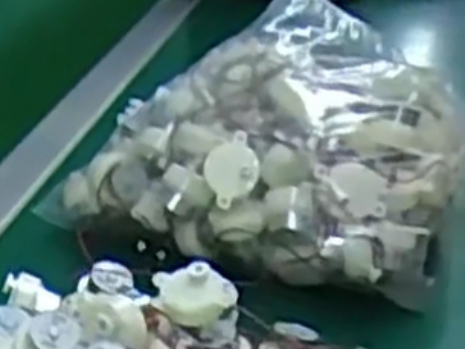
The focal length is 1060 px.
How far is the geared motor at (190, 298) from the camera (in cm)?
52.9
